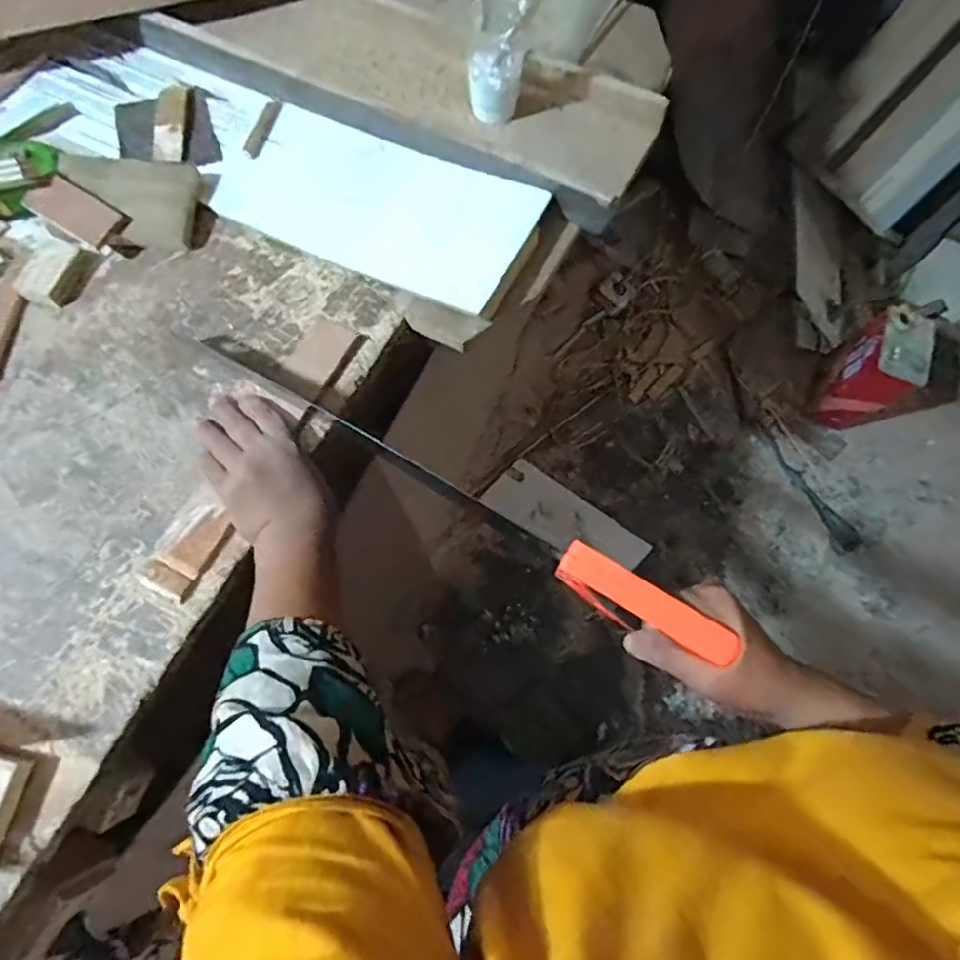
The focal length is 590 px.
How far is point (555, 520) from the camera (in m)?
1.316
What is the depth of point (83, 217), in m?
0.549
